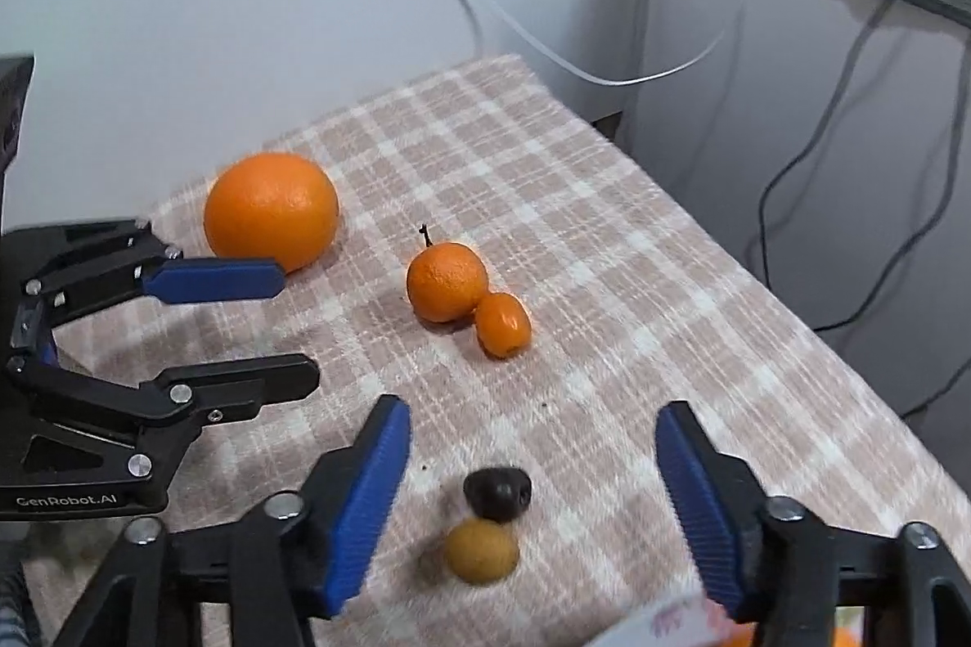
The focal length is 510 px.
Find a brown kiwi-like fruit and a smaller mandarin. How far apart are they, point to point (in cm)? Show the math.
Brown kiwi-like fruit: pixel (481, 551), depth ≈ 15.5 cm
Smaller mandarin: pixel (502, 325), depth ≈ 21.4 cm
Difference in the image plane ≈ 7.4 cm
Depth difference = 21.4 - 15.5 = 5.9 cm
Total distance = √(difference in the image plane² + depth difference²) = √(7.4² + 5.9²) = 9.5 cm
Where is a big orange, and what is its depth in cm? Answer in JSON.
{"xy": [270, 209], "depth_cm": 21.5}
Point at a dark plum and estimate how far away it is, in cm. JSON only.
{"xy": [496, 491], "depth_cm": 16.9}
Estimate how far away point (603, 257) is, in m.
0.26
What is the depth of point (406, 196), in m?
0.28
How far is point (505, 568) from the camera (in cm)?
15.6
